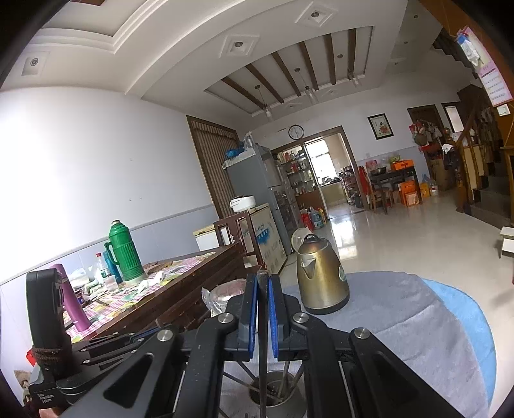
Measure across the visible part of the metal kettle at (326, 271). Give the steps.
Real size ≈ 13.9 cm
Endpoints: (297, 278), (343, 268)
Size in pixels = √((343 - 297)² + (278 - 268)²) = 47 px
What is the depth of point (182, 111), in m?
2.560
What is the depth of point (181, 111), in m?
2.549
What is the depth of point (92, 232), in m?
1.148
